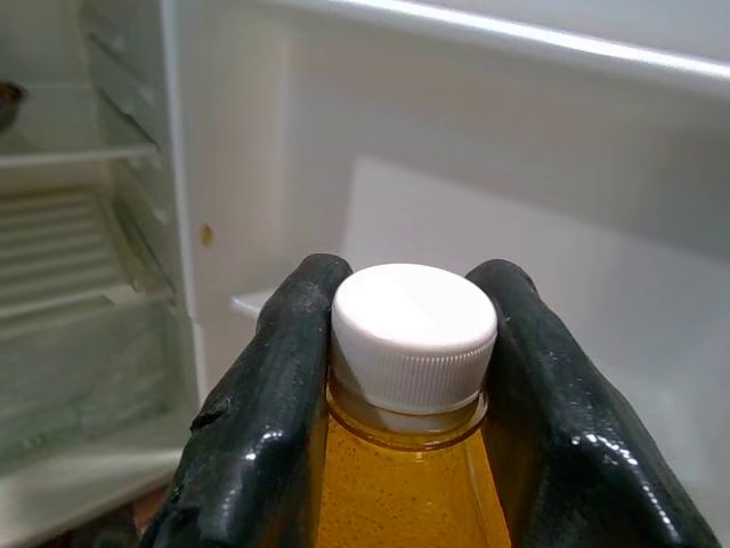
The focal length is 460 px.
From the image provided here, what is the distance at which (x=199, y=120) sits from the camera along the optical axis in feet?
0.871

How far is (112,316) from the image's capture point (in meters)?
0.539

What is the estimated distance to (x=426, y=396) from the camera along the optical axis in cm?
7.0

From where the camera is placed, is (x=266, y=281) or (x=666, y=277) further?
(x=266, y=281)

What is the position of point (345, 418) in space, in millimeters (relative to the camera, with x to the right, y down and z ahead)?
(-3, 25, 76)

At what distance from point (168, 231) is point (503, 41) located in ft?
1.440

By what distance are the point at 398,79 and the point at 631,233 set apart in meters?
0.161

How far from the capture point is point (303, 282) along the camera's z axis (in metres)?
0.084

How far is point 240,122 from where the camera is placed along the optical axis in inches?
11.44

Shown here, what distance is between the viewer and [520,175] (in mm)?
269

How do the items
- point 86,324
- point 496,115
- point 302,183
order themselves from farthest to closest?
point 86,324, point 302,183, point 496,115

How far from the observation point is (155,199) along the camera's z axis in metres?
0.526

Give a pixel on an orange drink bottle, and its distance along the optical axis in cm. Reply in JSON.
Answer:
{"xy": [404, 486], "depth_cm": 7.7}

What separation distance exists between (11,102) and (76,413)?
387 mm

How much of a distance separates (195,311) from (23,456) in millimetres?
451

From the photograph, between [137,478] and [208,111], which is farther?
[137,478]

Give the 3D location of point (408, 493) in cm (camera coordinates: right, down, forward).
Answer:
(0.8, 3.9, 7.7)

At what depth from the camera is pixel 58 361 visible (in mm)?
535
